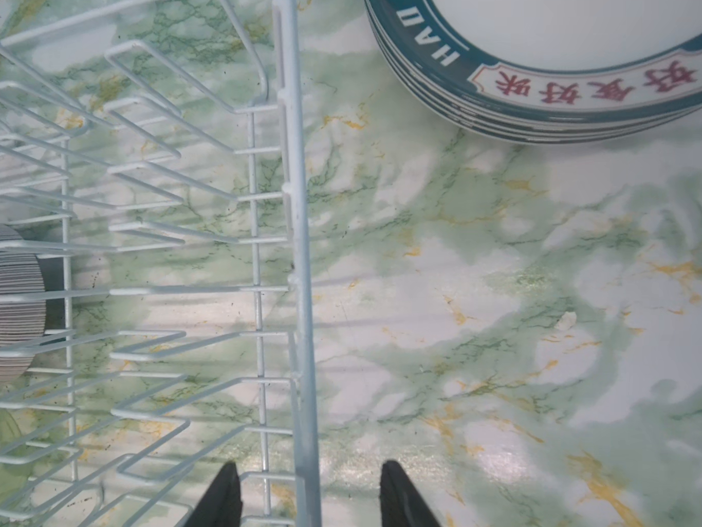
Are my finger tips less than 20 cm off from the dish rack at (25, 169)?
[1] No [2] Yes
1
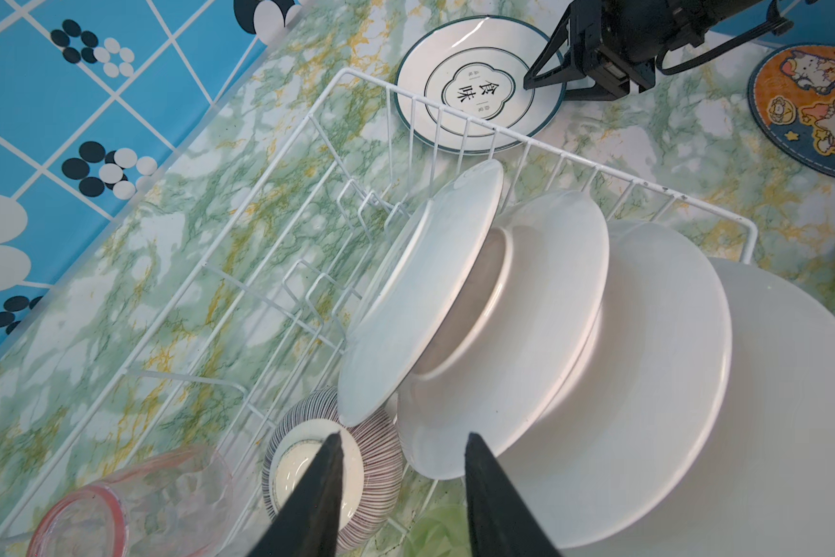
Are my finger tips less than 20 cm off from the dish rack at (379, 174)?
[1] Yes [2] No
2
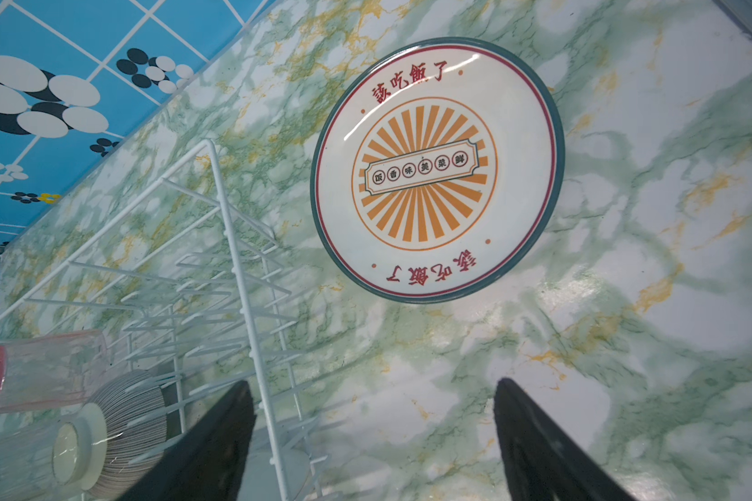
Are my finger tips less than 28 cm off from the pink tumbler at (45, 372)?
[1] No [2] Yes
1
